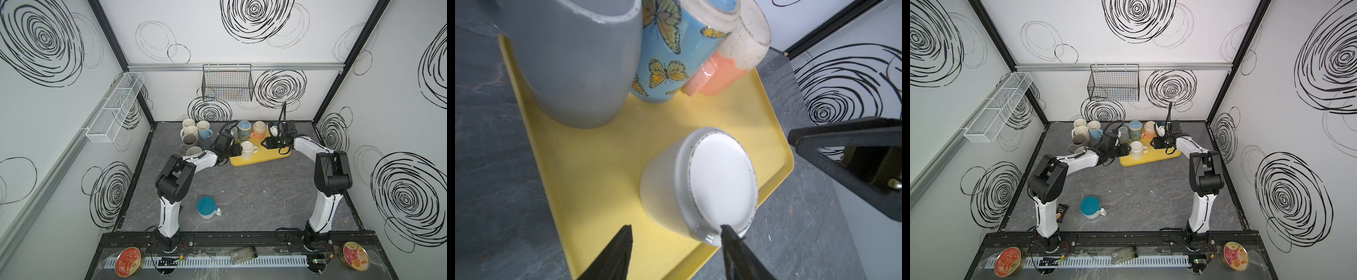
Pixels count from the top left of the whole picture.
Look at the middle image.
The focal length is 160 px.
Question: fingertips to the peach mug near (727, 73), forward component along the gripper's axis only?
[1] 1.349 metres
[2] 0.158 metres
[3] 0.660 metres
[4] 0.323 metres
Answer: 2

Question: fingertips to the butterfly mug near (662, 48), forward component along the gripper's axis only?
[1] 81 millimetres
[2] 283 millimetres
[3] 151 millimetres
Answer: 1

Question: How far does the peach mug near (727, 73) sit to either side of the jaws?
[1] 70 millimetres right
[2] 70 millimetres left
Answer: 1

